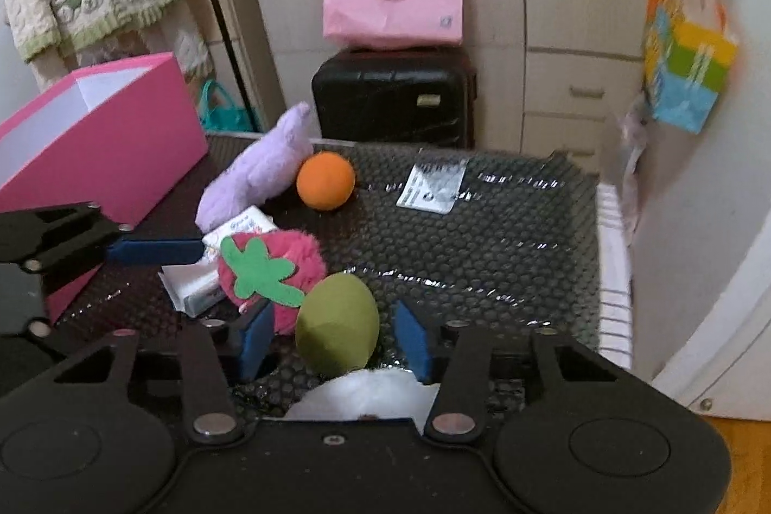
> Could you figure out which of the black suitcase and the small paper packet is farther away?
black suitcase
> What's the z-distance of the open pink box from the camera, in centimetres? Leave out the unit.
25.4
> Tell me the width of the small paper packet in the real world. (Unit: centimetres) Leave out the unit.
3.8
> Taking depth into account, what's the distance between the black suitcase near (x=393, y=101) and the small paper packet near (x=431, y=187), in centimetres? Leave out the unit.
60.3
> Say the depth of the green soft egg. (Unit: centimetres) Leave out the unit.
17.4
